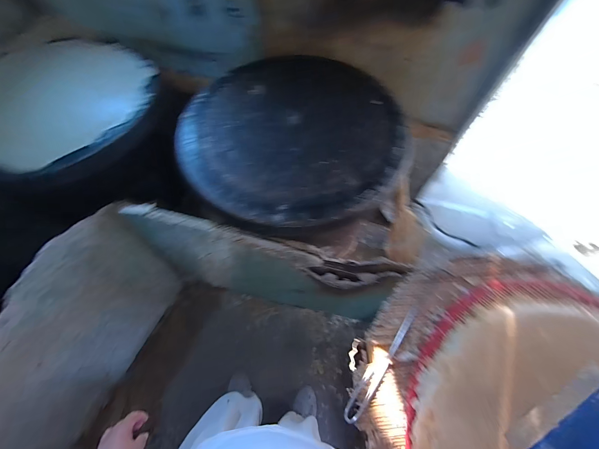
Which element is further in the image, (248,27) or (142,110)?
(248,27)

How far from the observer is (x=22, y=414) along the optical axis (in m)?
0.70

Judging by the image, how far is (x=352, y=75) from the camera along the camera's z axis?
0.78 metres

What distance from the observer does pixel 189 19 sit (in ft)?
3.16

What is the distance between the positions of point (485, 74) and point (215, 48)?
3.136ft

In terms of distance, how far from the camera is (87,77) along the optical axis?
35.10 inches

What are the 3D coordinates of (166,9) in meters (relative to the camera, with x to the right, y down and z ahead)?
(-0.479, -0.777, 0.944)

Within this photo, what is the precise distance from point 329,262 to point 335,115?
0.41 m

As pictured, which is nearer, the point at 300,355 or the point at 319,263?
the point at 319,263

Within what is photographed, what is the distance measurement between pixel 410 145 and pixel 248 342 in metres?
1.00

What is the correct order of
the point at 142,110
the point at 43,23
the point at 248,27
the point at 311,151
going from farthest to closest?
the point at 43,23
the point at 248,27
the point at 142,110
the point at 311,151

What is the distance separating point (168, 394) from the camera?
104.5 cm

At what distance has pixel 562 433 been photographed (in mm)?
380

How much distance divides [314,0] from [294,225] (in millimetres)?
712

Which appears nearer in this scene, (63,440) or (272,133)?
(272,133)

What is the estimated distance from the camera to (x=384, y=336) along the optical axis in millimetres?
553

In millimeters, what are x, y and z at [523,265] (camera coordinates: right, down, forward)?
(525, 97, 611)

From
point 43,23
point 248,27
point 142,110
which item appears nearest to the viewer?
point 142,110

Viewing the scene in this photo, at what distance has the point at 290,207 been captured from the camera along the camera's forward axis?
0.61 metres

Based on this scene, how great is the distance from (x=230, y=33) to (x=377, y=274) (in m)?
0.99

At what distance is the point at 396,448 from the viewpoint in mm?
469

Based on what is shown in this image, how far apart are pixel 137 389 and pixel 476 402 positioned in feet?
3.82

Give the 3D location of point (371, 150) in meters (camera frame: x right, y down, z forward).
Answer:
(0.189, -0.193, 0.682)
